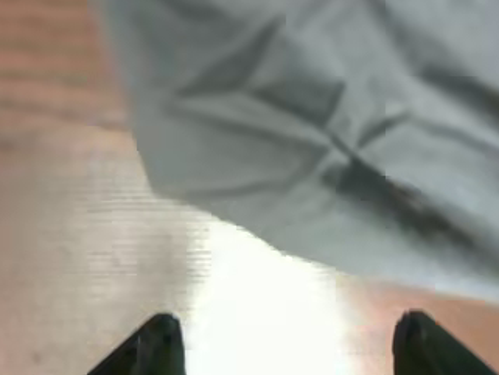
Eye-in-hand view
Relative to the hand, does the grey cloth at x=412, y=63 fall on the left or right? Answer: Right
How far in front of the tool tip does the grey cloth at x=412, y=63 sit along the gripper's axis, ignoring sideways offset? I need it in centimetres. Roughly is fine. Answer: 16 centimetres
